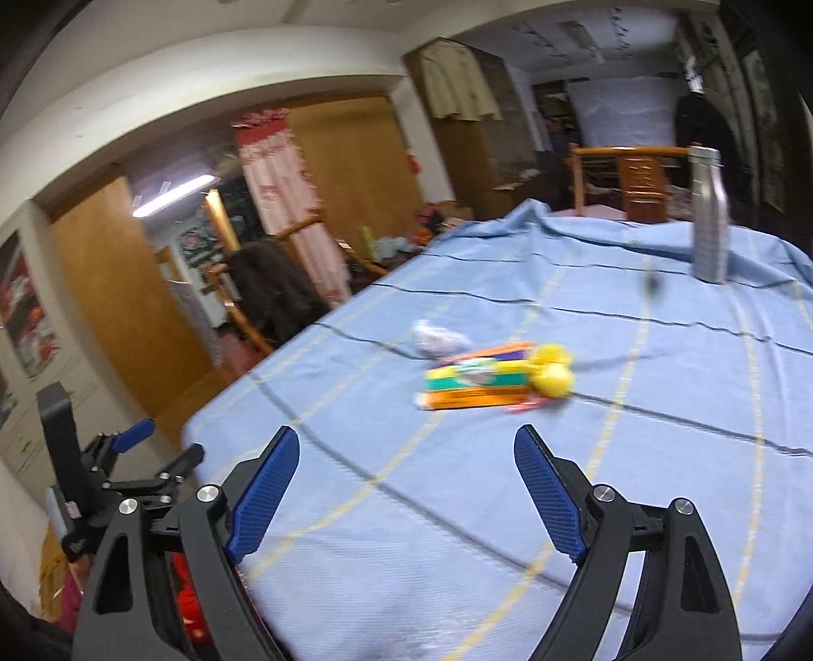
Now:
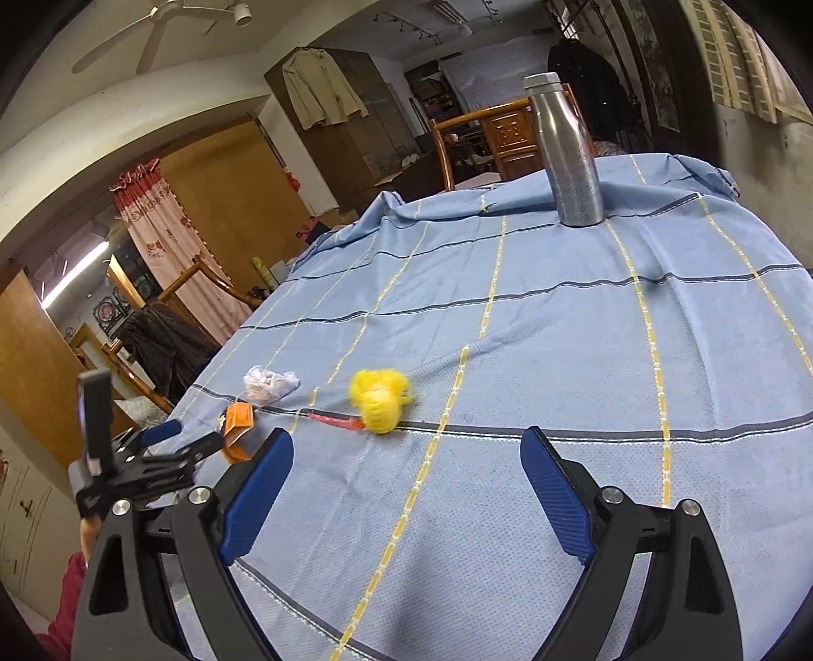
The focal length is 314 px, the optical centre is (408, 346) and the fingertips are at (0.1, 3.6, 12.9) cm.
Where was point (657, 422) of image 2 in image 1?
[755, 432]
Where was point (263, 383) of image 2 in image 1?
[440, 336]
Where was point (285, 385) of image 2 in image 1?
[459, 343]
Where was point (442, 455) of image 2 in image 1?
[622, 425]
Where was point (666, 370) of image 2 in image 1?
[763, 401]
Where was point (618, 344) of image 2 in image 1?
[734, 375]
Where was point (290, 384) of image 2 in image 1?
[462, 344]
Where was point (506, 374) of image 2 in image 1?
[663, 377]
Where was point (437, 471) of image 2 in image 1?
[620, 436]
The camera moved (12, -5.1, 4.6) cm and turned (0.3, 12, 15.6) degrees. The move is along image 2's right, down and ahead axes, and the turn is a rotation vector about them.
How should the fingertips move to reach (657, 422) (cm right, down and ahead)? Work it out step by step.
Same point in image 1: (755, 432)
Lens distortion: too large to triangulate
Estimated depth: about 14.2 cm
Right of the camera: about 15.2 cm
Down from the camera: about 4.6 cm
Offset = (right, down, depth) - fingertips = (15.2, 4.6, 14.2) - (0.1, 3.6, 12.9) = (15.1, 1.0, 1.3) cm
Between the fingers? no
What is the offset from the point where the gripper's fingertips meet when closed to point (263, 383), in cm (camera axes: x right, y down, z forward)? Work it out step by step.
Same point in image 1: (440, 336)
Lens distortion: too large to triangulate
Estimated depth: about 32.1 cm
Right of the camera: about -16.1 cm
Down from the camera: about 4.1 cm
Offset = (right, down, depth) - fingertips = (-16.1, 4.1, 32.1) - (0.1, 3.6, 12.9) = (-16.2, 0.5, 19.2) cm
Between the fingers? no
